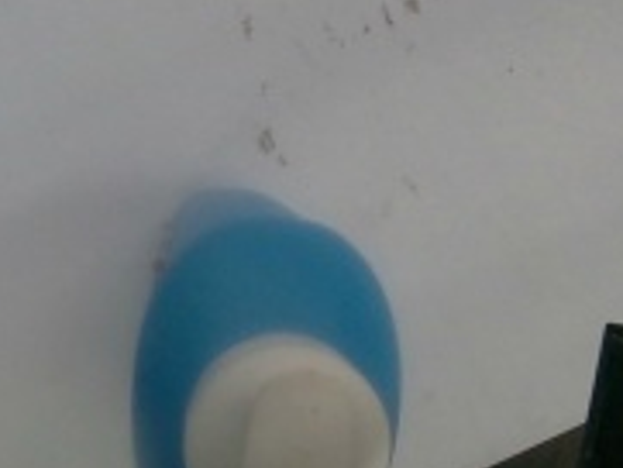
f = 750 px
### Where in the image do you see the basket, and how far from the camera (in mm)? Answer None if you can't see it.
None

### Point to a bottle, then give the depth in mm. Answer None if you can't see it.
(266, 383), 111 millimeters

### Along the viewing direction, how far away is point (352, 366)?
Approximately 123 millimeters

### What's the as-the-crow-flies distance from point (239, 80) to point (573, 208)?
Approximately 142 millimeters

